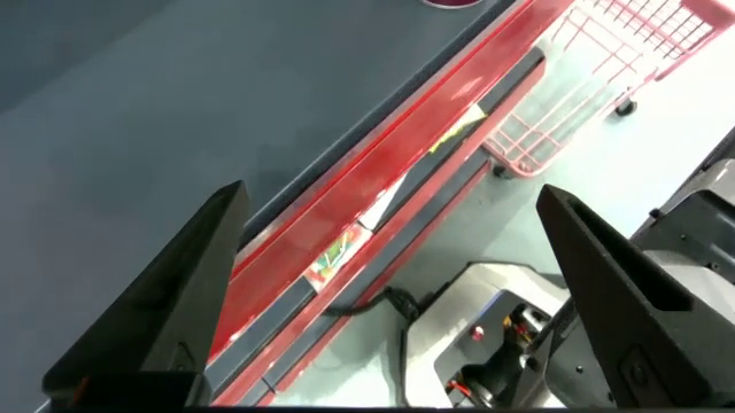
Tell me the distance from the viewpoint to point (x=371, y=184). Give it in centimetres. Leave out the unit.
21.4
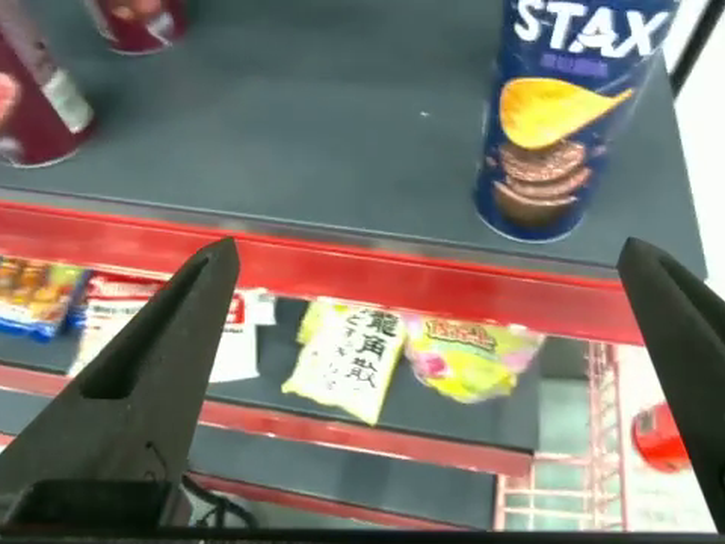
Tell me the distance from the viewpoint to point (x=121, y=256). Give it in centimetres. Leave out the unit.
32.6
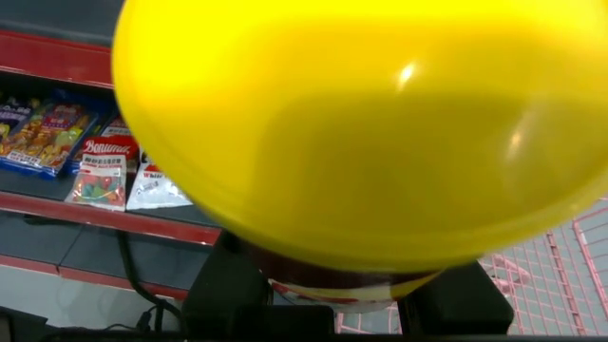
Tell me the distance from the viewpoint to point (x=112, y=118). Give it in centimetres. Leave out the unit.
77.4
